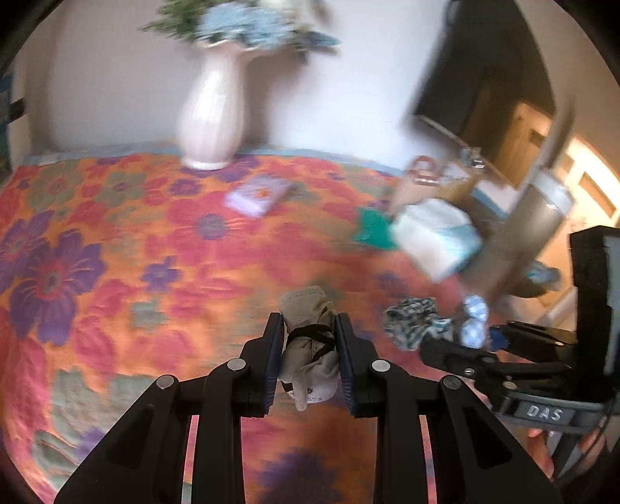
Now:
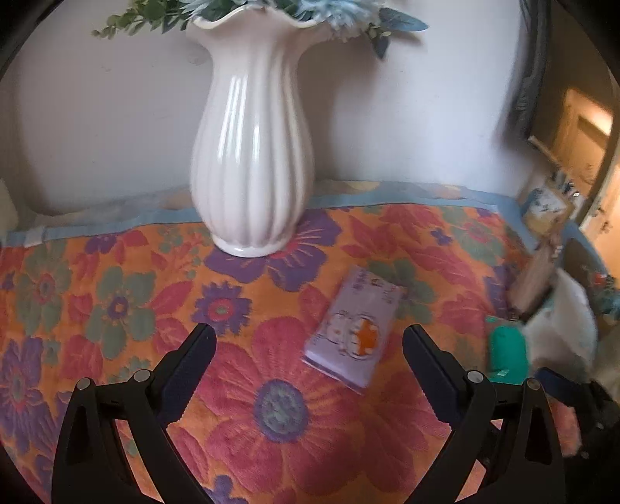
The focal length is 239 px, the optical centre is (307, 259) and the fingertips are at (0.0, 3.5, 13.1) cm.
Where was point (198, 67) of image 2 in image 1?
[190, 62]
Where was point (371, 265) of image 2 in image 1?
[277, 179]
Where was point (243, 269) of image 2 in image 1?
[201, 173]
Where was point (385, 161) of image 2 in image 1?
[304, 135]
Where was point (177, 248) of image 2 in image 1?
[162, 164]
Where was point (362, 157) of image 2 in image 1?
[287, 131]
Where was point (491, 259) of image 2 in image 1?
[378, 195]
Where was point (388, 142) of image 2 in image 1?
[306, 121]
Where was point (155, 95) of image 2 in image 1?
[160, 76]
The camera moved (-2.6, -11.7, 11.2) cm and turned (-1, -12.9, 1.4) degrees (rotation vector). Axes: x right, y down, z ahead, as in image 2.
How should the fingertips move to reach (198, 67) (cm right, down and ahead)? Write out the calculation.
Match in image 1: (190, 62)
Lens distortion: too large to triangulate
Depth by eye ≈ 15.6 cm
Right of the camera ≈ -10.4 cm
Down from the camera ≈ -18.6 cm
Offset = (right, down, depth) - fingertips = (-10.4, -18.6, 15.6) - (0.0, 3.5, 13.1) = (-10.4, -22.1, 2.5) cm
Is that point where the fingertips would close? no
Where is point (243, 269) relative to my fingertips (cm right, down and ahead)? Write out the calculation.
Match in image 1: (201, 173)
Lens distortion: too large to triangulate
Depth by eye ≈ 17.6 cm
Right of the camera = (x - centre x) · depth / focal length = (243 - 307) · 17.6 / 239 = -4.7 cm
Down from the camera = (y - centre y) · depth / focal length = (269 - 259) · 17.6 / 239 = 0.7 cm
Offset = (right, down, depth) - fingertips = (-4.7, 0.7, 17.6) - (0.0, 3.5, 13.1) = (-4.7, -2.8, 4.5) cm
Is that point where the fingertips would close? no
